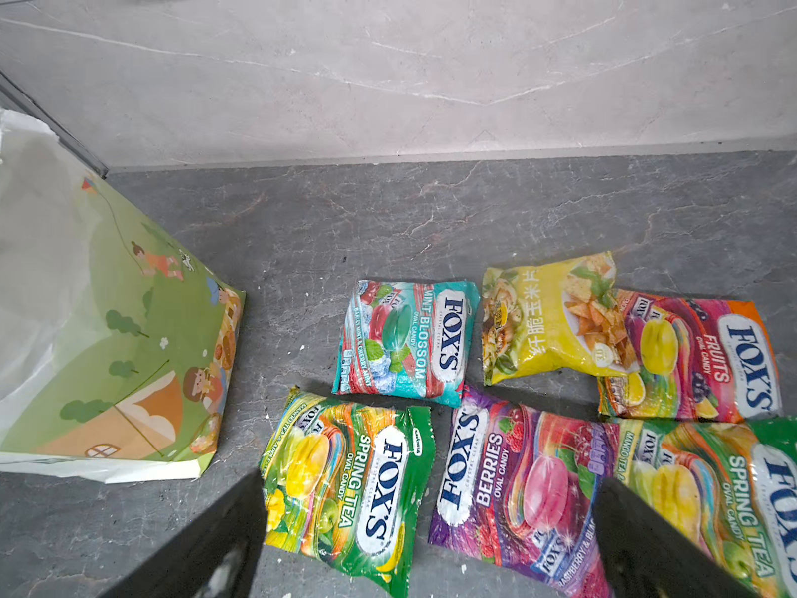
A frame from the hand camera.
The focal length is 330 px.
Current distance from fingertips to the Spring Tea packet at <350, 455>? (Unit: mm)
233

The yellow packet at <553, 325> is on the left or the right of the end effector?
right

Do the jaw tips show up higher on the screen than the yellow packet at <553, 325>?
no

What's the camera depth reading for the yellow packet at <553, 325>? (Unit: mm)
319

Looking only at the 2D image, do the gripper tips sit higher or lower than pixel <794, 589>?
higher

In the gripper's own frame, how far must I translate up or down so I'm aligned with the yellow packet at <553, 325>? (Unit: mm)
down: 77

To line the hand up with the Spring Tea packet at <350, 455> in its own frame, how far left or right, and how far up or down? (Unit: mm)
left: 70, then down: 165

